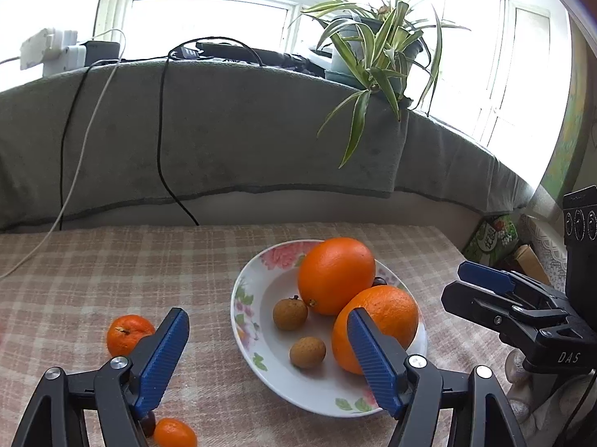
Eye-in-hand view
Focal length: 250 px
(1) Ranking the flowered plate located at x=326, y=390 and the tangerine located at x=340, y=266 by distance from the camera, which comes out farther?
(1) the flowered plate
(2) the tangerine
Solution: 2
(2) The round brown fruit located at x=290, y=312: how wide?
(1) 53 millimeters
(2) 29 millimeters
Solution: 2
